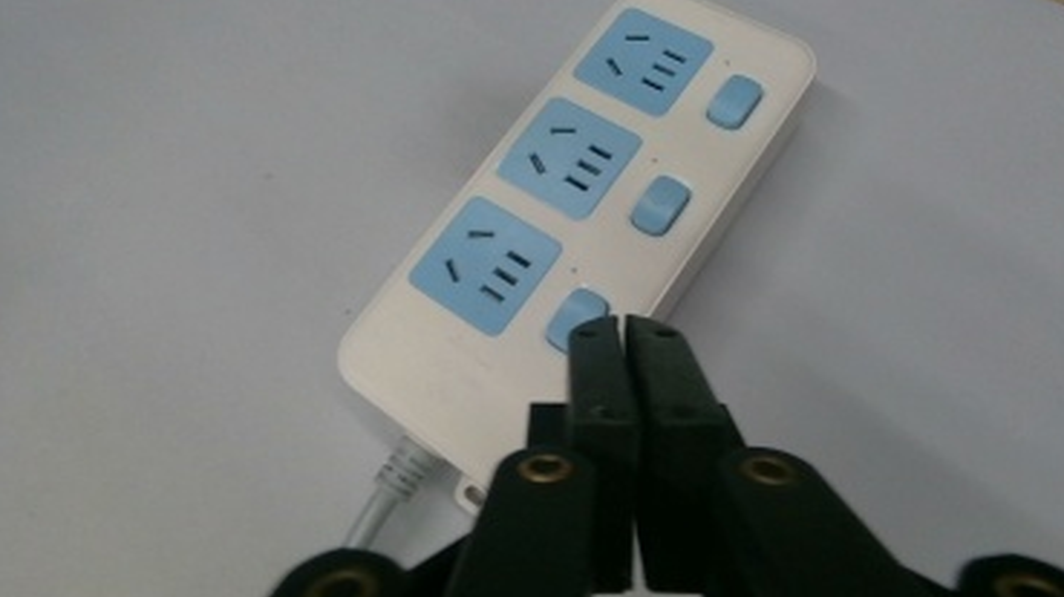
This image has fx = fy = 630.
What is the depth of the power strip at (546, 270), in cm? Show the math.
True size ≈ 16.3 cm
Opposite edges: (411, 435), (751, 23)
Size in pixels = sqrt((751 - 411)^2 + (435 - 23)^2) = 534 px
Distance from the camera = focal length * true size / size in pixels = 630 * 16.3 / 534 = 19.2 cm
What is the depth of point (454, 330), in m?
0.176
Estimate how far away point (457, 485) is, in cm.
18.5
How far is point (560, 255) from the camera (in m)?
0.179
